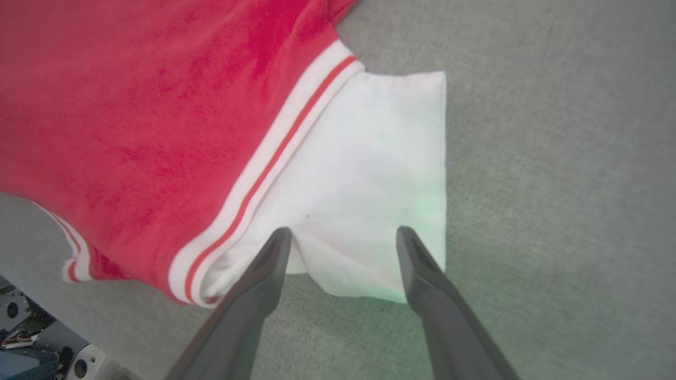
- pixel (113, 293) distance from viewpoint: 15.9 centimetres
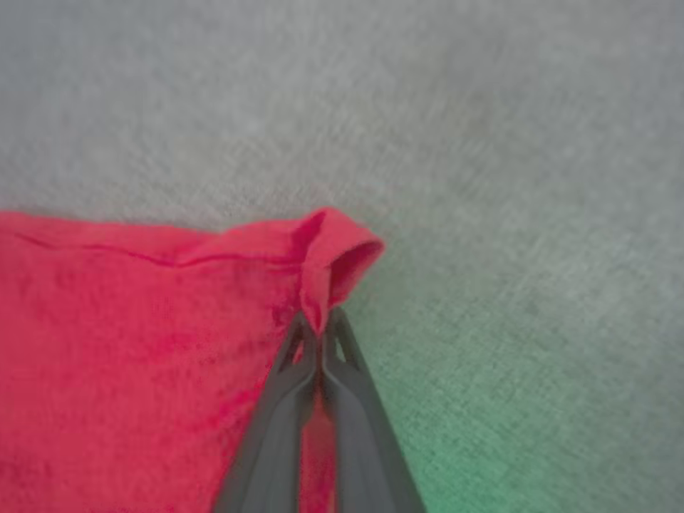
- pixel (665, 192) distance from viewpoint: 13.3 centimetres
